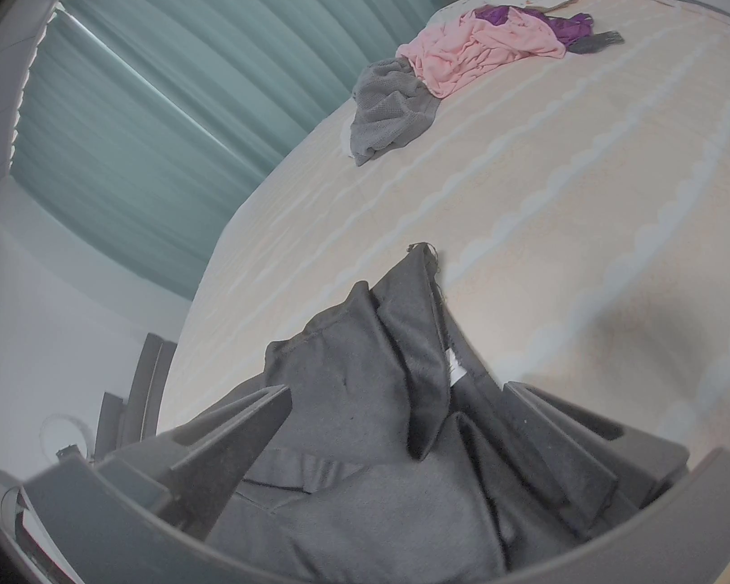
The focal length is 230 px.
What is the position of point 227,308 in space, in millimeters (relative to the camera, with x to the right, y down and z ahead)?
(-295, 39, 469)

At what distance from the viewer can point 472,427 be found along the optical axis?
0.102 metres

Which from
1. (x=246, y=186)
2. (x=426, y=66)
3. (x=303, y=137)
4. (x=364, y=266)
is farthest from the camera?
(x=246, y=186)

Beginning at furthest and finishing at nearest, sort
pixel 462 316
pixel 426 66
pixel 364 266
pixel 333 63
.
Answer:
pixel 333 63
pixel 426 66
pixel 364 266
pixel 462 316

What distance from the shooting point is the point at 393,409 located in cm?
13.8

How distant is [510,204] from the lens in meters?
0.144

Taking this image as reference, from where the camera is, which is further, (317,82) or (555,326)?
(317,82)

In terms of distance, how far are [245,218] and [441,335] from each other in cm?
95.0

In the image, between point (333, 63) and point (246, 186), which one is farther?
point (246, 186)

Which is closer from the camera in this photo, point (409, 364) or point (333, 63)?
point (409, 364)

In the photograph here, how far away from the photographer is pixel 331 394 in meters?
0.179

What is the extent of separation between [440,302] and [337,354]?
9.5 centimetres

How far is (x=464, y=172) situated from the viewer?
0.188 meters

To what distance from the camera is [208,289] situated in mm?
739

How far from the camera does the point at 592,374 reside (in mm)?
79

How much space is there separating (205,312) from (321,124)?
36.22 inches

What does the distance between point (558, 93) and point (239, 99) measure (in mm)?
1585

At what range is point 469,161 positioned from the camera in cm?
19.1

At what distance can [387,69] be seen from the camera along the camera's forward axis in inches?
10.28

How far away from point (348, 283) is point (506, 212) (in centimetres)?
15.3

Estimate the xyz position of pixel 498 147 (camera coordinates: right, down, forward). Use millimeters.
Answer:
(123, -135, 173)

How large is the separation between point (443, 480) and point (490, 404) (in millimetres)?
46

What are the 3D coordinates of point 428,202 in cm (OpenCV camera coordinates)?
(5.9, -8.4, 20.3)
